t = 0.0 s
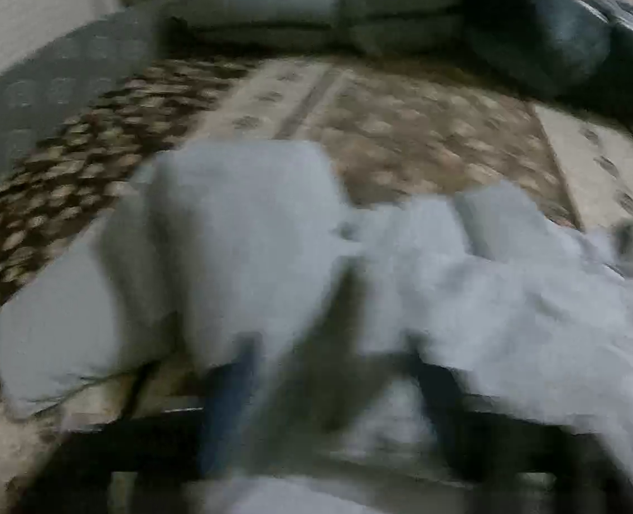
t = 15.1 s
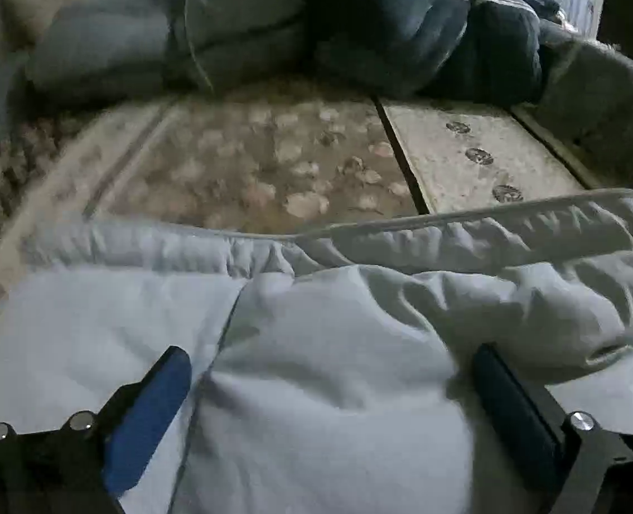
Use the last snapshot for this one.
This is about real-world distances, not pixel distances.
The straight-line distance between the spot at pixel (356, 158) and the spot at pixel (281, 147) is 10.9 cm.
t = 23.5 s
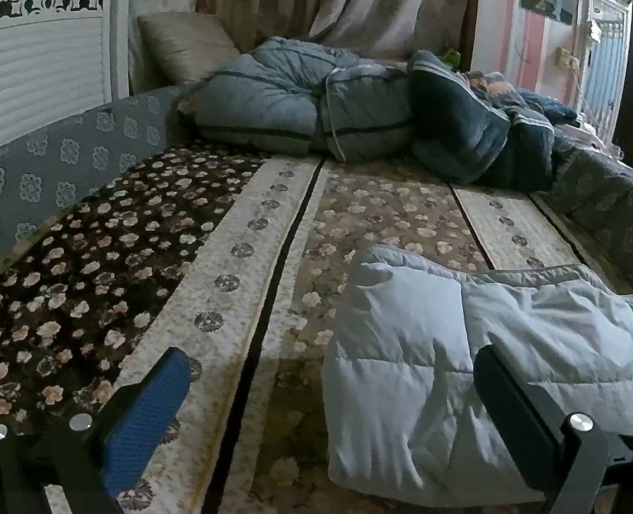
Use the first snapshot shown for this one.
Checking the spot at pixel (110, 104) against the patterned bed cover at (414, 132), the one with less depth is the patterned bed cover at (414, 132).
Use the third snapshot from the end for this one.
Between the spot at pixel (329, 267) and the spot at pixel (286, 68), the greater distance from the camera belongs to the spot at pixel (286, 68).
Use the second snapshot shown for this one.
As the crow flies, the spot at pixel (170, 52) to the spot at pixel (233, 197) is 54.3 cm.
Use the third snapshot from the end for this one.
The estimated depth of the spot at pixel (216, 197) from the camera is 22.1 cm.
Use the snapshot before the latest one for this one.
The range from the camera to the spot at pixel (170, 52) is 65.3 cm.
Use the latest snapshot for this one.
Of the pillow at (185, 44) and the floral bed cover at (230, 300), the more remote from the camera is the pillow.
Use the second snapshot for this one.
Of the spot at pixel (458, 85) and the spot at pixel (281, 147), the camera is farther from the spot at pixel (458, 85).
